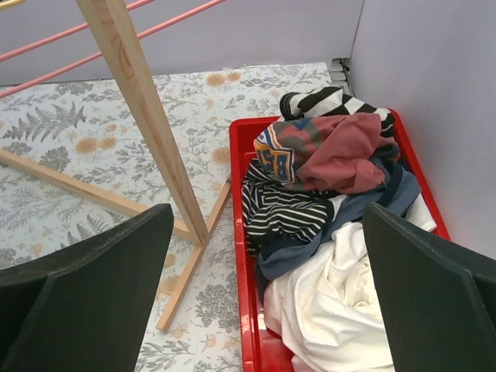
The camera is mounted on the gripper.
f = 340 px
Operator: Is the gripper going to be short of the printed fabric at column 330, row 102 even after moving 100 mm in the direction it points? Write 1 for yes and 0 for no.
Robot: 1
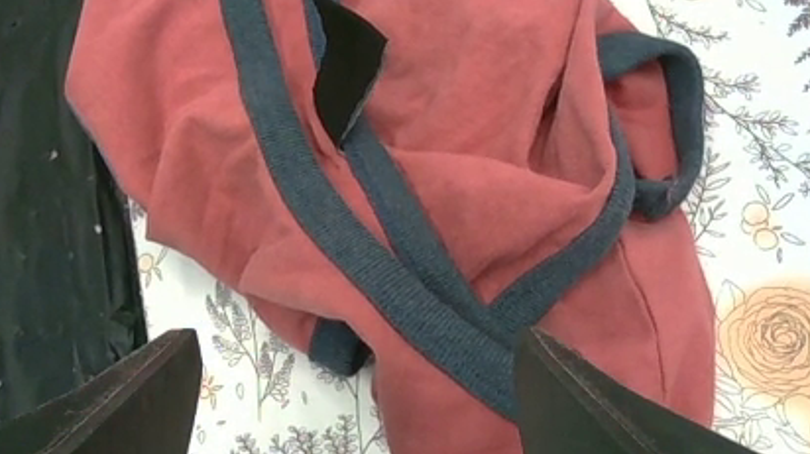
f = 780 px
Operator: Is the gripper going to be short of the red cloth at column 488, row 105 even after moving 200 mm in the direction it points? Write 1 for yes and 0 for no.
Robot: 0
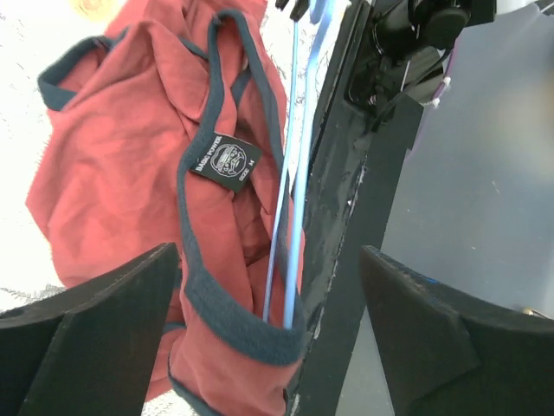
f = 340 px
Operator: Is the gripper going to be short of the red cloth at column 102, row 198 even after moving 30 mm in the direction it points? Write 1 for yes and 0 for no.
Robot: 1
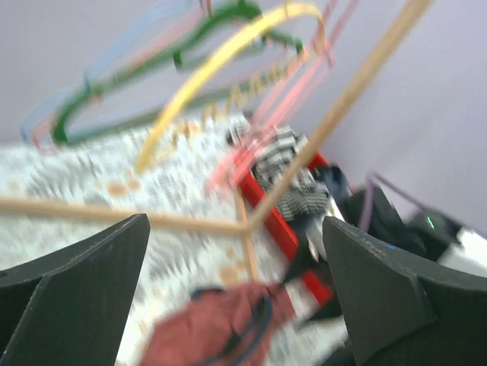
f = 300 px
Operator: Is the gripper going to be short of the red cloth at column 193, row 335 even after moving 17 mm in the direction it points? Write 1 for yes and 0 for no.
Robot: 1
